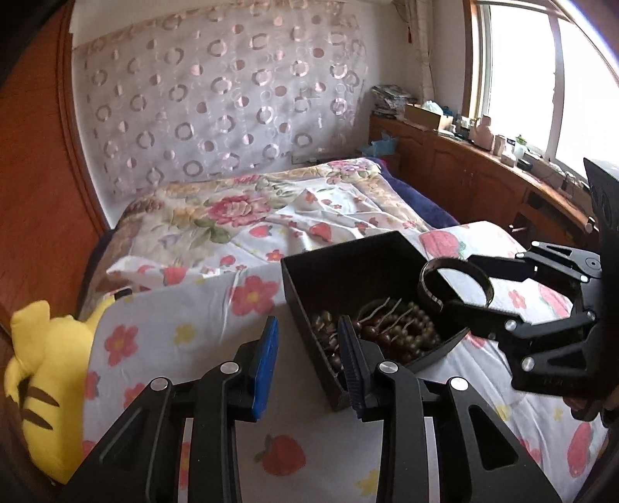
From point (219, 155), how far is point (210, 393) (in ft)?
6.428

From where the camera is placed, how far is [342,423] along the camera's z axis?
0.503 ft

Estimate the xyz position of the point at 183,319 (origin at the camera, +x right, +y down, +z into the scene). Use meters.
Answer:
(-0.134, 0.059, 0.225)

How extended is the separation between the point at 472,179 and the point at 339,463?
156.0 centimetres

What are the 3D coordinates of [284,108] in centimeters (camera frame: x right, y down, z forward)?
(-20.0, -122.7, 159.5)

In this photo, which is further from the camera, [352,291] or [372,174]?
[372,174]

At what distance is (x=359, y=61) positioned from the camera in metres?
1.450

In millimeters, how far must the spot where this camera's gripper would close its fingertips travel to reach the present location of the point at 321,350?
27

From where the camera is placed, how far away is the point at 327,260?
221 mm

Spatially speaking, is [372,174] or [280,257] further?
[372,174]

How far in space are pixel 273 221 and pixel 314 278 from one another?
65.5 cm

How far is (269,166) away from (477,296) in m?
1.936

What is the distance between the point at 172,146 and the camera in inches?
57.19

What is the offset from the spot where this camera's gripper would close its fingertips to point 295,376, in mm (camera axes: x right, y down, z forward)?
(-12, 60, 54)

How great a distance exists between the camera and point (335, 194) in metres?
1.017

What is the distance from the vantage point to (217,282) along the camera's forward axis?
0.265m

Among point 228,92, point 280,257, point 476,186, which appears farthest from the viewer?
point 228,92

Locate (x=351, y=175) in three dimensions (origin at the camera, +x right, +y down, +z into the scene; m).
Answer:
(0.213, -0.447, 1.148)

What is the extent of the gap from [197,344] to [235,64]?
188.8 cm

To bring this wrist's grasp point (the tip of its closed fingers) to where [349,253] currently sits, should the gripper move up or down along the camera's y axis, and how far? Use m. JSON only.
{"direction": "up", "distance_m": 0.044}

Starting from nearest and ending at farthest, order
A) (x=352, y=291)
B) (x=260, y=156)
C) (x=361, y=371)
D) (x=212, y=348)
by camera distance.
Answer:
(x=361, y=371)
(x=212, y=348)
(x=352, y=291)
(x=260, y=156)

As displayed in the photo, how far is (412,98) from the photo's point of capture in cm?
157.5

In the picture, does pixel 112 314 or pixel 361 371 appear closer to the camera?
pixel 361 371

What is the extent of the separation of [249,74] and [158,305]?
182.6cm

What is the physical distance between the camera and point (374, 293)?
0.825 feet

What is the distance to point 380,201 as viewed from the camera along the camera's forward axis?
37.82 inches

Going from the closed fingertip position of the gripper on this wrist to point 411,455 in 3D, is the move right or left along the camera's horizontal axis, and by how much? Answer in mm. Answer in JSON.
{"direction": "right", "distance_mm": 24}
